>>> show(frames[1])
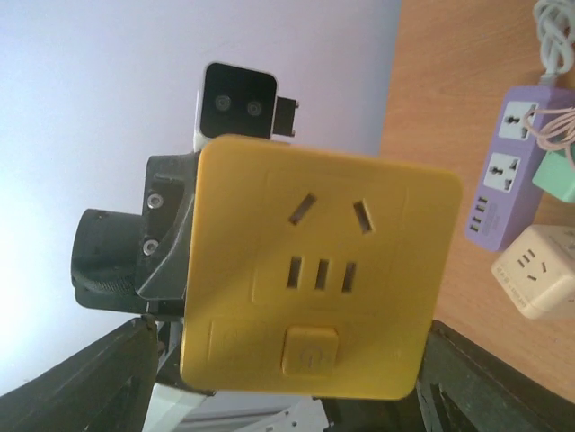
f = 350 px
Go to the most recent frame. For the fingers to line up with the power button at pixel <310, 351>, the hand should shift 0.2in right.
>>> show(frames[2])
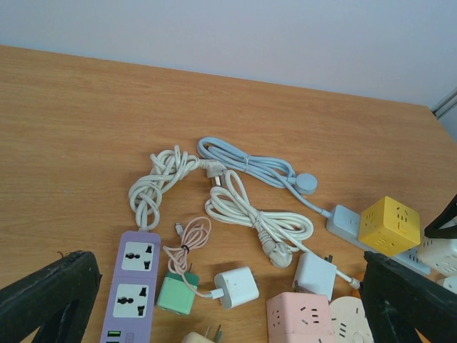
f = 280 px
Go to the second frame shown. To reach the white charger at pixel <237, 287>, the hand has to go right.
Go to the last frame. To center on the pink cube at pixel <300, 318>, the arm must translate right.
